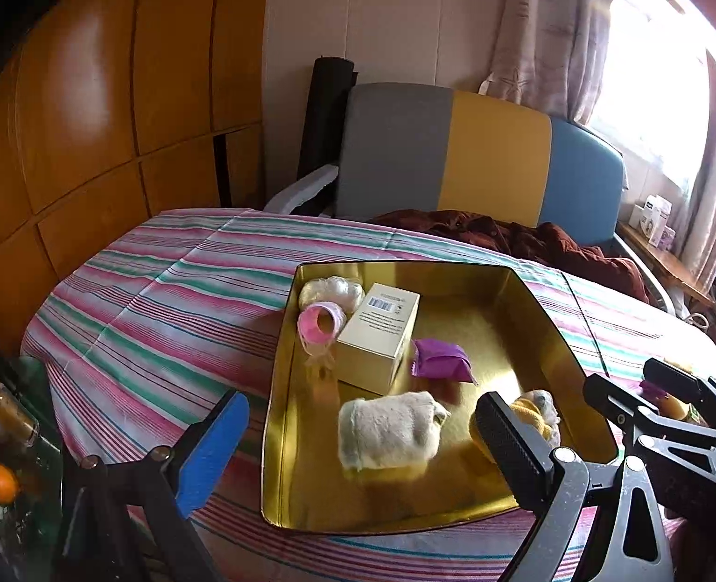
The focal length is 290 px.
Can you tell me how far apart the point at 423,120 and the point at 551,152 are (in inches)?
18.77

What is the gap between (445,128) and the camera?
85.1 cm

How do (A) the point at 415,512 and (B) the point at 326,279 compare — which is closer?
(A) the point at 415,512

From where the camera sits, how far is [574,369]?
0.705ft

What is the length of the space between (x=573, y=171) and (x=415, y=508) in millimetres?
1133

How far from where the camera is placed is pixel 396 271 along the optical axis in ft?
1.137

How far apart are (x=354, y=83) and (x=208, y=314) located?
1130mm

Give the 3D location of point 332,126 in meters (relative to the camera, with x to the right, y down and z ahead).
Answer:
(-0.101, -0.654, 0.999)

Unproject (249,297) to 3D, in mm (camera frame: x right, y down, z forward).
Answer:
(-143, 7, 358)

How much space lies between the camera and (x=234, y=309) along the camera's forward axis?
336mm

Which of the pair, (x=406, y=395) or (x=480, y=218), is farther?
(x=480, y=218)

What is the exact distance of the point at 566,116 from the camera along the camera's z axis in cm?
76.8

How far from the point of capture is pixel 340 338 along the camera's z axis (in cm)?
23.0

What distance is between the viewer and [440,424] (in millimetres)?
194

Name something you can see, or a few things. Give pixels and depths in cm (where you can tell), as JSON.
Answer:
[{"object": "window", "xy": [656, 100]}, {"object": "gold tray", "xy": [540, 338], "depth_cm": 27.5}]

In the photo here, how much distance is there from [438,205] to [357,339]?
85.6cm

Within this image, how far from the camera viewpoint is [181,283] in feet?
1.229

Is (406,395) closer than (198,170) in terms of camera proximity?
Yes
